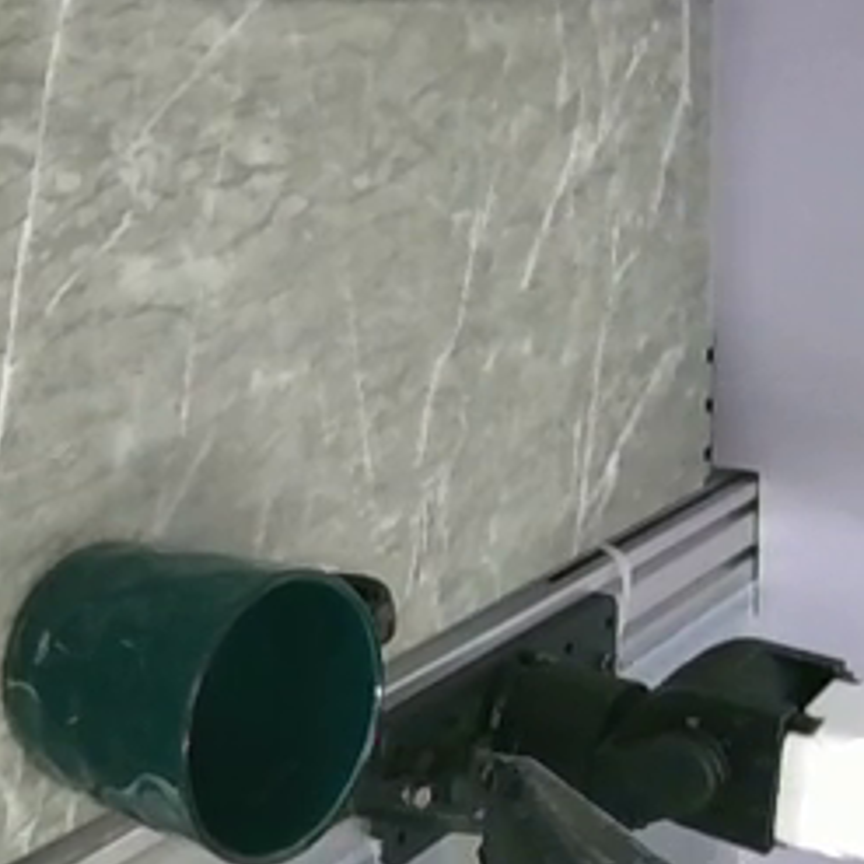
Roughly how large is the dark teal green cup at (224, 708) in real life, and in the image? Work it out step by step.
Real size ≈ 11.6 cm
Endpoints: (6, 672), (372, 733)
Apparent size = √((372 - 6)² + (733 - 672)²) = 371 px
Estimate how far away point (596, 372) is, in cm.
67.1
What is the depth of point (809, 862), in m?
0.881
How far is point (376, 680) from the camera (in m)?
0.430
